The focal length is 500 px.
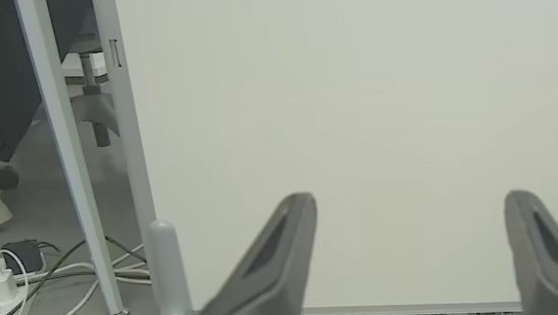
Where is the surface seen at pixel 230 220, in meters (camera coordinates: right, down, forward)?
(-0.068, 0.095, 0.810)

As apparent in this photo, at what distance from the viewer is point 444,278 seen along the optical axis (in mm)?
770

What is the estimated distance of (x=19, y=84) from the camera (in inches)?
59.18

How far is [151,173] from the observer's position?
81.0 cm

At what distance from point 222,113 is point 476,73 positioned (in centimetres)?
35.8

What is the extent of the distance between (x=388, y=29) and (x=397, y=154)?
0.582 ft

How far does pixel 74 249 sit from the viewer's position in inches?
51.04

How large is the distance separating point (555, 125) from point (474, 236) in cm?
21.2

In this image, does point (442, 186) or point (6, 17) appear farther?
point (6, 17)

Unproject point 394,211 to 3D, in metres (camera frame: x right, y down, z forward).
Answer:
(0.173, 0.082, 0.746)

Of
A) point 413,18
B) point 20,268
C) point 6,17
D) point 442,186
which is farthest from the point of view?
point 6,17

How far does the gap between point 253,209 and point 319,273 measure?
0.476 feet

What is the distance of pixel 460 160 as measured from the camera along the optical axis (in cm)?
69.5

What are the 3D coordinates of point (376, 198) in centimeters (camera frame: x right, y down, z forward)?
(14.4, 6.1, 74.4)

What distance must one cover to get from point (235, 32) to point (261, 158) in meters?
0.178

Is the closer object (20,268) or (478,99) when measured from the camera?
(478,99)

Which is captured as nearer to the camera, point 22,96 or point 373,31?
point 373,31

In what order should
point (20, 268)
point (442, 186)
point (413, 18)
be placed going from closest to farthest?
point (413, 18) < point (442, 186) < point (20, 268)

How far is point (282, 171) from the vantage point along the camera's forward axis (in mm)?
762

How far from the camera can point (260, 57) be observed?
70.8 centimetres

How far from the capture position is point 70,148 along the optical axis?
37.97 inches

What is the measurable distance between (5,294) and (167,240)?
438mm

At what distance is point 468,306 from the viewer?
77.7 centimetres
